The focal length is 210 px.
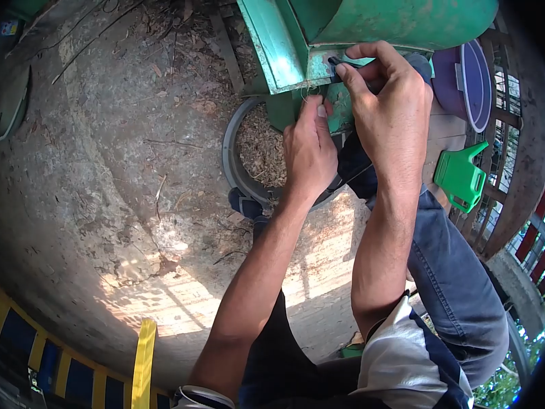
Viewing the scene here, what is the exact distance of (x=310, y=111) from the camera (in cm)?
23.6

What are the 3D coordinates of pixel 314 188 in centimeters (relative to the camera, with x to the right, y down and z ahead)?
(5.4, -2.1, 26.5)

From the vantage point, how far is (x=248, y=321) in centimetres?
27.4

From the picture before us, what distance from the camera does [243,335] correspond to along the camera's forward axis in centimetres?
27.2

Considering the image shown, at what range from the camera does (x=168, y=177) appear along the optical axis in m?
0.918

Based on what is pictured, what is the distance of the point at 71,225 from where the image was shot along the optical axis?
858mm

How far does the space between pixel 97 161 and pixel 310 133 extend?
42.26 inches

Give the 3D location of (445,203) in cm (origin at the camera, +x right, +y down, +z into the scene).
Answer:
(103.5, -1.6, 93.0)

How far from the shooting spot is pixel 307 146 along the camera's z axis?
245 millimetres

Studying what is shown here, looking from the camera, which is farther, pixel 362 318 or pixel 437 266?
pixel 362 318

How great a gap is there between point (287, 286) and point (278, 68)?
155.6cm

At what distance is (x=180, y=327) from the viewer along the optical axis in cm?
157.2

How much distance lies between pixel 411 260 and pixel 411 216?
0.138m

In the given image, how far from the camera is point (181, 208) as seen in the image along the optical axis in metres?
1.012

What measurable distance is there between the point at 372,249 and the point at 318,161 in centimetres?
12.5

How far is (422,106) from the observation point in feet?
0.417

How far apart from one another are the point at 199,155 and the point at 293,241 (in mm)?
770

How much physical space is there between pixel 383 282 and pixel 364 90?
222 millimetres

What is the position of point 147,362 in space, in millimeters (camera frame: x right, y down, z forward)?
(-955, 1249, 1065)
